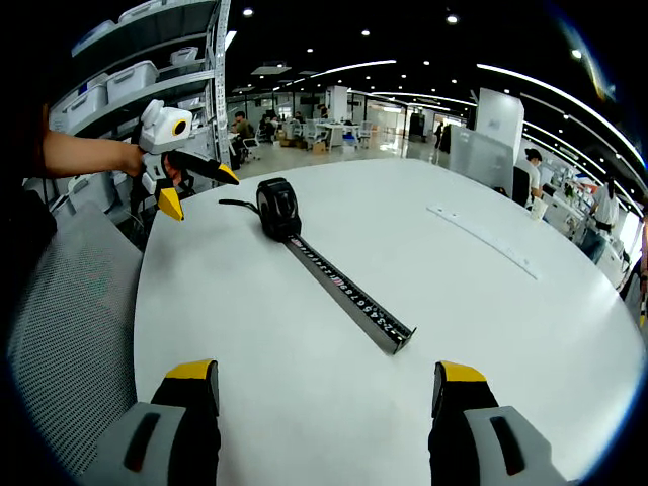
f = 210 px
Between the point at x=254, y=377 and the case located at x=278, y=208, which is further from where the shot was taken?

the case located at x=278, y=208

distance from camera to the point at x=310, y=186, in cm? A rough figure will do. Write numbers in words.

fifty-two centimetres

distance camera the point at x=317, y=93
Use cm. A rough figure will do. Write numbers in words.

four hundred ninety-seven centimetres

From the camera's point of view, which is nearer: the point at x=480, y=380 or the point at x=284, y=154?

the point at x=480, y=380

